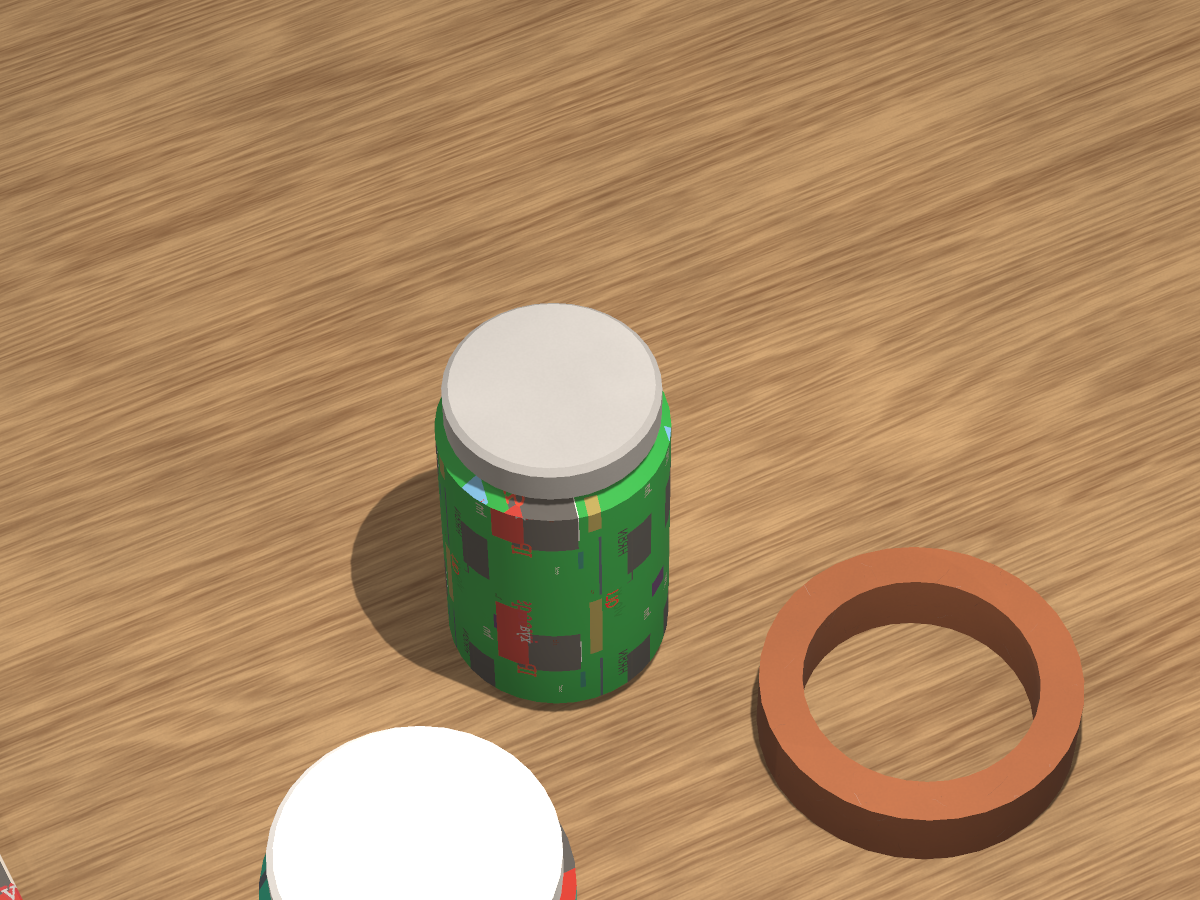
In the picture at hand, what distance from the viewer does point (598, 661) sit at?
43.02 inches

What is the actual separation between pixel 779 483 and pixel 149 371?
8.86 inches

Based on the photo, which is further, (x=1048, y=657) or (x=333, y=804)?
(x=1048, y=657)

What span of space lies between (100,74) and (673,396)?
263 mm

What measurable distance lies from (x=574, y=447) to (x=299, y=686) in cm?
15.7

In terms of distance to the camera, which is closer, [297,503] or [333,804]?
[333,804]

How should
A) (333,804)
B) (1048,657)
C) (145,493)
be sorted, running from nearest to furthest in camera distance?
(333,804) < (1048,657) < (145,493)

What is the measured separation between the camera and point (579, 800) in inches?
43.02

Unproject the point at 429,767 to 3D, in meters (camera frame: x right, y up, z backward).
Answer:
(-0.047, -0.088, -0.947)

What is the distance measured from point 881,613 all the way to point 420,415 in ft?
0.588

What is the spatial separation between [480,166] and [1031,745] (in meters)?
0.322

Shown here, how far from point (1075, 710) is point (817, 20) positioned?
13.14 inches

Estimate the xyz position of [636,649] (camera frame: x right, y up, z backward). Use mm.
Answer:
(12, -64, -1102)

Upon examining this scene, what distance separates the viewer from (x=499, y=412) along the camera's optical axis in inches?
40.39

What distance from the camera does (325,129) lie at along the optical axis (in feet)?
4.156

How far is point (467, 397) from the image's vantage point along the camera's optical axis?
3.378 ft

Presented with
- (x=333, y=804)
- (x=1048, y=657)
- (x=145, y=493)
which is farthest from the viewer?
(x=145, y=493)

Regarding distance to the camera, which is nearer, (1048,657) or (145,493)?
(1048,657)

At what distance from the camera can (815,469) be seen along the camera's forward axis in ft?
3.842

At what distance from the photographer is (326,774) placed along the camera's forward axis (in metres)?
0.946

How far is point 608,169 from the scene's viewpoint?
1254 millimetres

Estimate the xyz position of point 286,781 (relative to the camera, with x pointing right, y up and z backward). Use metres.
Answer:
(-0.101, -0.107, -1.098)

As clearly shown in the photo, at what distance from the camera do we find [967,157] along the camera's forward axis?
1256mm
